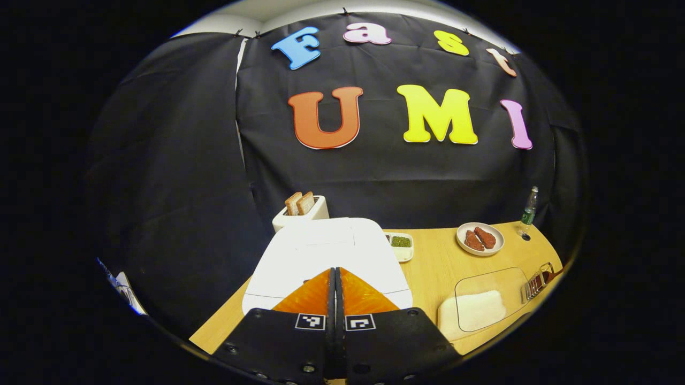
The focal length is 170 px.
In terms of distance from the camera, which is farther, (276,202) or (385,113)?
(276,202)

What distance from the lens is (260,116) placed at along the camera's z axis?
1.978 ft

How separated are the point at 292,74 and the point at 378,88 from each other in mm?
372

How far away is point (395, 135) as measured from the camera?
0.585 m

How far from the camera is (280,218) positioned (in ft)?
1.409

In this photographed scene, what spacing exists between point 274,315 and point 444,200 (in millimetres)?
730

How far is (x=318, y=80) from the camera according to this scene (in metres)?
0.539

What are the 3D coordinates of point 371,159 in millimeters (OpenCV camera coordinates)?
(112, -157, 629)

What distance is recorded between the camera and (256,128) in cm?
62.1

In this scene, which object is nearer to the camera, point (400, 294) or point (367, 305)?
point (367, 305)

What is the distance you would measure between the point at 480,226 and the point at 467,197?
0.570ft

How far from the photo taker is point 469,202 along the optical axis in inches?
23.36

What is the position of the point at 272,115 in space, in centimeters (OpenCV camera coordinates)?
(-29.2, -38.3, 60.2)

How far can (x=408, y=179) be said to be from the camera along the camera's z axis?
0.631m

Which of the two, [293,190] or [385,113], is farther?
[293,190]

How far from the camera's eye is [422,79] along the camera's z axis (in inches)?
18.95

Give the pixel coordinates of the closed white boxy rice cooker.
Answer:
(326,254)

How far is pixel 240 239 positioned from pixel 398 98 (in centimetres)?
94.9
